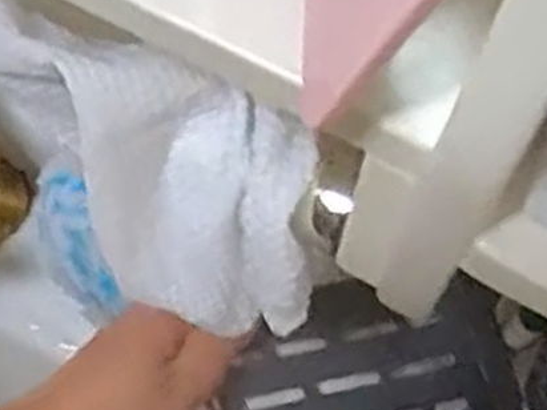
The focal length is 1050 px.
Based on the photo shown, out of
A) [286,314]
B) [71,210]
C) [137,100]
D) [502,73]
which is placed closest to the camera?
[502,73]

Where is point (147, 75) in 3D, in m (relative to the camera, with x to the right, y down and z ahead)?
(-0.037, -0.037, 0.303)

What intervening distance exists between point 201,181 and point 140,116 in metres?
0.031

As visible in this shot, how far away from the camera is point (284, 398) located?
0.441 m

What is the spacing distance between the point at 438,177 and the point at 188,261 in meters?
0.141

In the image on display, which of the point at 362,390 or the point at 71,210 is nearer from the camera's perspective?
the point at 362,390

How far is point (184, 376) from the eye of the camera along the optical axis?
40.3 cm

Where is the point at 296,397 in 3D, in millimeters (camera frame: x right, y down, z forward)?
(10, 82, 441)

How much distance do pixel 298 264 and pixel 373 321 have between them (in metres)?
0.143

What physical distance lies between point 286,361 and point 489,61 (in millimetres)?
272

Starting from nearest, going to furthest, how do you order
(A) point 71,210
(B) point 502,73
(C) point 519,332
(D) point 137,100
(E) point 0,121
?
(B) point 502,73, (D) point 137,100, (C) point 519,332, (A) point 71,210, (E) point 0,121

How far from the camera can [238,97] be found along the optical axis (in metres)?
0.322

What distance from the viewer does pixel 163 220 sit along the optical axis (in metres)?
0.331

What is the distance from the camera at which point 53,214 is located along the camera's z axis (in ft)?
1.650

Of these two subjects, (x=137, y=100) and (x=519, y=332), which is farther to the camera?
(x=519, y=332)

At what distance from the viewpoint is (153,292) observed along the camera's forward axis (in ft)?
1.118

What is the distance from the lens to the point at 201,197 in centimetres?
32.6

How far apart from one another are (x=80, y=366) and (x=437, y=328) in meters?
0.160

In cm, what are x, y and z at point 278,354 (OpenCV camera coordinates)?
(0.2, 6.4, 44.8)

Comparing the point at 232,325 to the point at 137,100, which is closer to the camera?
the point at 137,100

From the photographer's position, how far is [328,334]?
45.5 centimetres

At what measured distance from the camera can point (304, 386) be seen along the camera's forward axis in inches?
17.48
